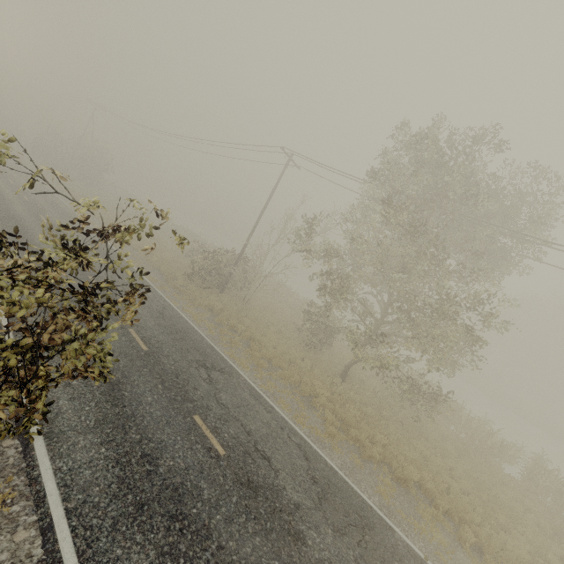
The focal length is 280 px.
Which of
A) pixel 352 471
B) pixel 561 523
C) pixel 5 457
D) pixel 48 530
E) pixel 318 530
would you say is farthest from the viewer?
pixel 561 523

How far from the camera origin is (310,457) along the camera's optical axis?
9312mm

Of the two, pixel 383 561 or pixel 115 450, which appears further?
pixel 383 561

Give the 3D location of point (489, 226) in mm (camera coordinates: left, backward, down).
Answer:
(-9676, -13148, -2568)

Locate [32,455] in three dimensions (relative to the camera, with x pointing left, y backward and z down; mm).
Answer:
(5053, -5703, 3502)

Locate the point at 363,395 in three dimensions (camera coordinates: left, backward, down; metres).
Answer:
(-4.54, -15.70, 6.31)

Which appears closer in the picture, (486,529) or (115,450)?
(115,450)

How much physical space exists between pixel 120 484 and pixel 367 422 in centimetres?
1146

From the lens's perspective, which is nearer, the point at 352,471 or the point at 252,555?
the point at 252,555

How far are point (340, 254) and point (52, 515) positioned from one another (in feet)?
49.1

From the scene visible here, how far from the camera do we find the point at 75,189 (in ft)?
113

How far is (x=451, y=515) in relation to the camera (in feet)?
33.0

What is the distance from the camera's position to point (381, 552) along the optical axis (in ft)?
23.6

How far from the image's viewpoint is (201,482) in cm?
665

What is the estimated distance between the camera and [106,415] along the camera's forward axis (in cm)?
721

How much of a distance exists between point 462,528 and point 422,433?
6745 mm

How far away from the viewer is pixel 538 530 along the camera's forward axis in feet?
38.2

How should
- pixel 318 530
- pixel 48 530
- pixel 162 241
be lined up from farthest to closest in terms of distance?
pixel 162 241 > pixel 318 530 > pixel 48 530

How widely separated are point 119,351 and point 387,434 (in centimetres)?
1216

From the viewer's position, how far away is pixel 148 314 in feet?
43.8
